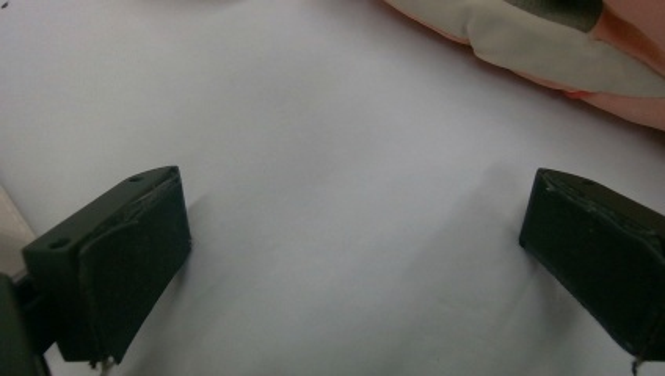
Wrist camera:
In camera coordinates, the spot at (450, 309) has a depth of 92 millimetres.
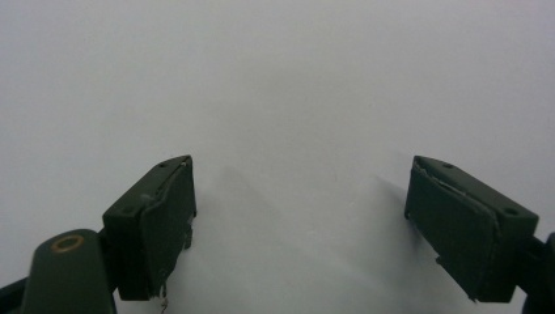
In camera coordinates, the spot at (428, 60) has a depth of 145 millimetres.
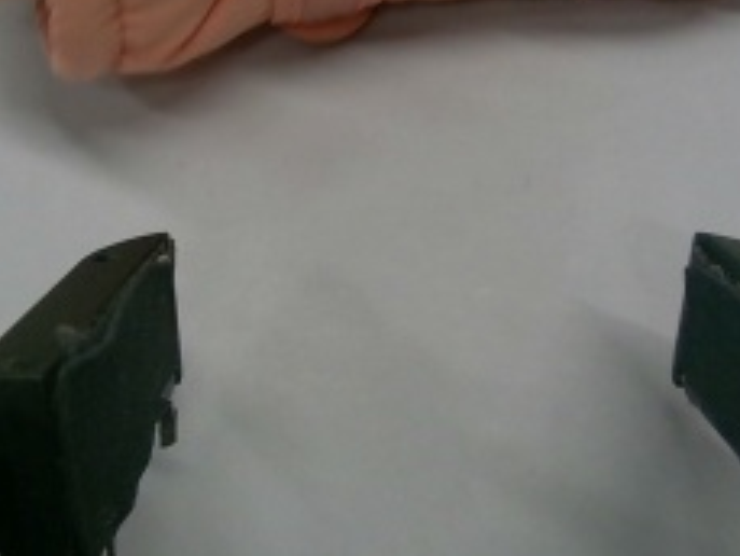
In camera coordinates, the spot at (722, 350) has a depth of 85 millimetres.
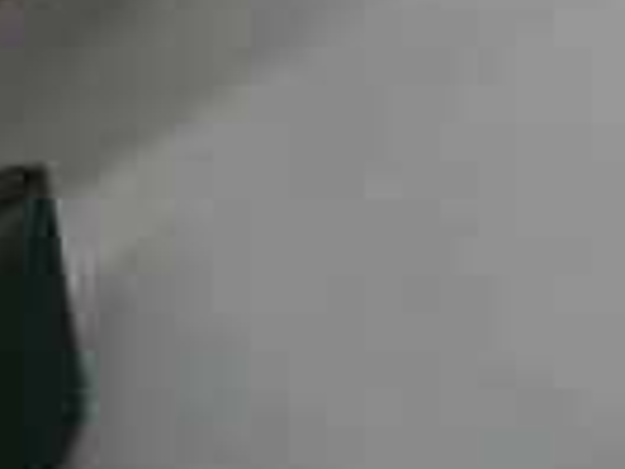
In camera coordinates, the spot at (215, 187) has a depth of 111 millimetres.
